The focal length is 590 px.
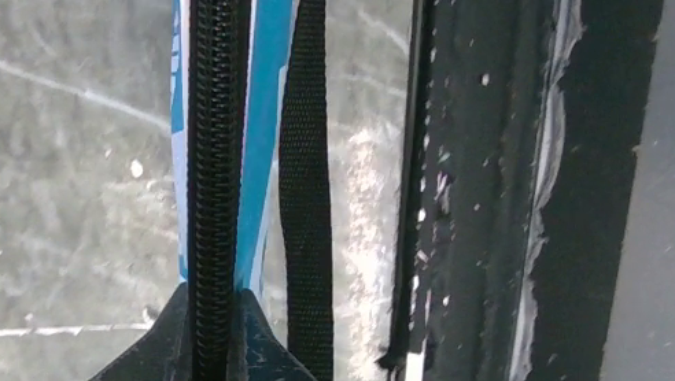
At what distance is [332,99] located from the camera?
0.970ft

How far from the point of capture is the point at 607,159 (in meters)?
0.333

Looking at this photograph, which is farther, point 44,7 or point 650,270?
point 650,270

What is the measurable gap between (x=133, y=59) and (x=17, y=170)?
7.8 centimetres

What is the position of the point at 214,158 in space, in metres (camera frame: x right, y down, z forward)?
(-0.020, -0.005, 0.096)

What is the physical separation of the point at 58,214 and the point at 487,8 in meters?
0.231

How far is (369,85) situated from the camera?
299 mm

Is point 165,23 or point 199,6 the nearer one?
point 199,6

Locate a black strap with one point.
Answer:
(305, 170)

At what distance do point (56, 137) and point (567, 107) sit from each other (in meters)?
0.253

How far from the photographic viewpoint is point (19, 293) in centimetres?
27.8

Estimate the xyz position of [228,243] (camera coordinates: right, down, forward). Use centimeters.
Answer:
(-1.9, 0.9, 9.9)

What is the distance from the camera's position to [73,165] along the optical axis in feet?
0.891

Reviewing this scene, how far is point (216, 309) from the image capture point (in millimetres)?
101

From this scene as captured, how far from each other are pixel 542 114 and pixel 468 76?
4.5 centimetres

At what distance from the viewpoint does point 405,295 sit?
33.0 centimetres

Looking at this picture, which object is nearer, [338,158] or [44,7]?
[44,7]

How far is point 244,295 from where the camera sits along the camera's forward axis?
0.428 ft
